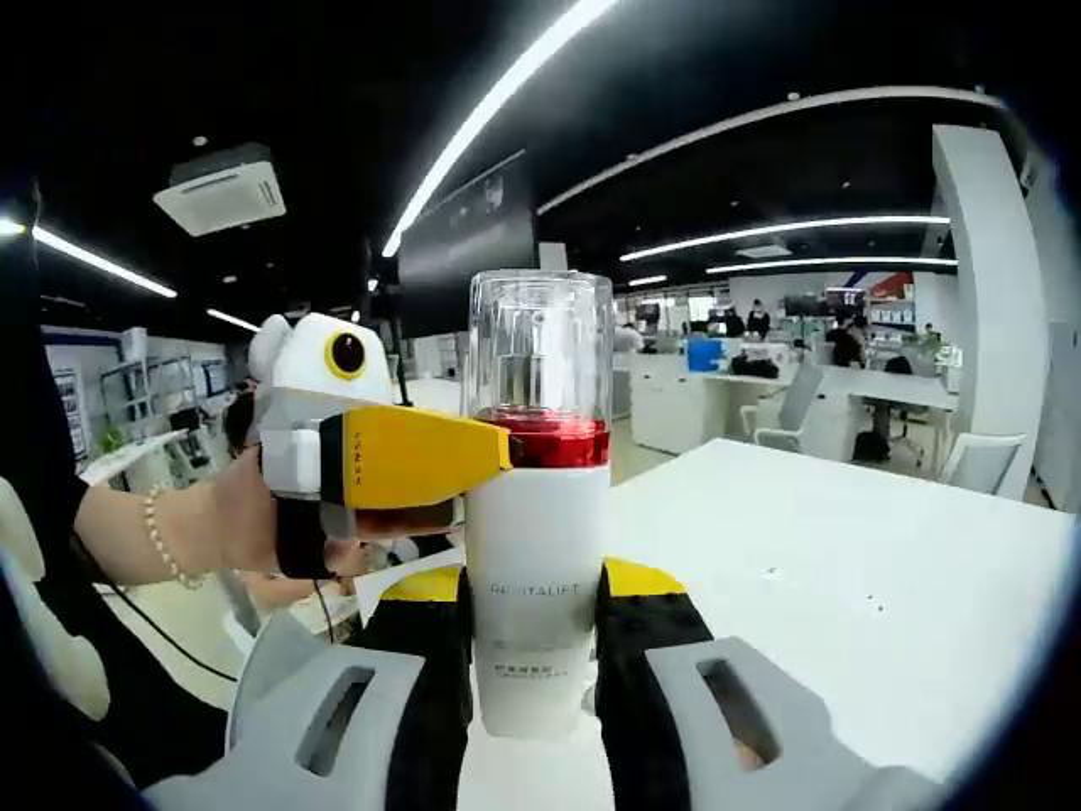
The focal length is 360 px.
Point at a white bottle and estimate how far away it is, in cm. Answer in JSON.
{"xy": [537, 364], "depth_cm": 8.6}
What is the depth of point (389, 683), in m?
0.048
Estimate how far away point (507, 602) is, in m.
0.084
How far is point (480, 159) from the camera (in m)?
2.631
